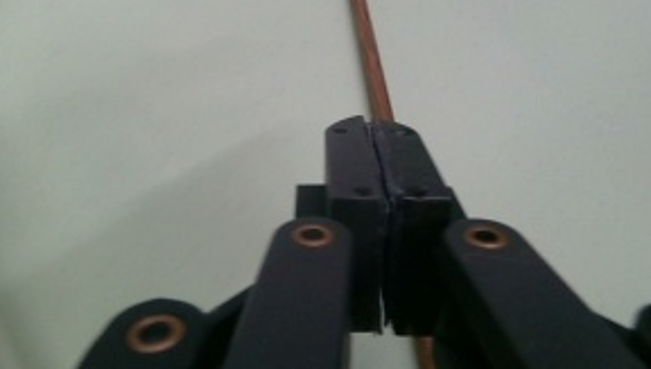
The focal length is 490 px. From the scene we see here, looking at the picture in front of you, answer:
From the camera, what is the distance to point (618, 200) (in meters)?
0.18

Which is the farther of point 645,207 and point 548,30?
point 548,30

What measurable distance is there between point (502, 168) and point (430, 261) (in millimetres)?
106

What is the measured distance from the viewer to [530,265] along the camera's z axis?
0.222 ft

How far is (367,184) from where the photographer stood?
8.5 cm

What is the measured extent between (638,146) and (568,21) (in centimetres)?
7.1

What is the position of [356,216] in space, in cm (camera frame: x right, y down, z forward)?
(0.5, 0.5, 8.1)

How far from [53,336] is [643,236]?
0.18 m

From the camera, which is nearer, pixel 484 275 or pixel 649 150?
pixel 484 275

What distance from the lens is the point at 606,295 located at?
0.16 m

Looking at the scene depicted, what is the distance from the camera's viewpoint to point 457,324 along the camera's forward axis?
73 mm

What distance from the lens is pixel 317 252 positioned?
0.230 feet

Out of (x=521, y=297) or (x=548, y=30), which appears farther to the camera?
(x=548, y=30)

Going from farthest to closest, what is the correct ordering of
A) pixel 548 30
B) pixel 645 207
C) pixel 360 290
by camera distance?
1. pixel 548 30
2. pixel 645 207
3. pixel 360 290

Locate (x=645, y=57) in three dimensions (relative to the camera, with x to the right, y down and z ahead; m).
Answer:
(0.154, -0.061, 0.233)

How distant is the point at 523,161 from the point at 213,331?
0.15 m

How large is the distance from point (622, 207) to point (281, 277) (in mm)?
161

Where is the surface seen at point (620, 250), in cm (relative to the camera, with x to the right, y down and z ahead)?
(10.0, 2.2, 16.9)

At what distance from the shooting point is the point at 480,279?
6.5 cm

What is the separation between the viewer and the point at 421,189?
8.2 cm

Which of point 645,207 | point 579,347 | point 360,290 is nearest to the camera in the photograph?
point 579,347

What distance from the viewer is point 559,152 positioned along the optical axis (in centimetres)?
18.7
